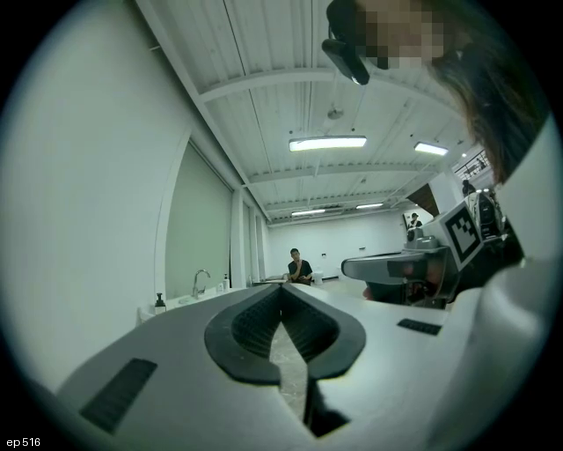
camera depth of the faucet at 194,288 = 0.94m
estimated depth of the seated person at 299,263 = 2.53m
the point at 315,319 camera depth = 0.07m
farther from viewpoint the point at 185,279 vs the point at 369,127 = the point at 369,127
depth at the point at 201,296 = 0.99m
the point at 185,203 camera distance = 1.24m
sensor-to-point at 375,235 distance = 4.49m
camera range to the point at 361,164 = 2.51m
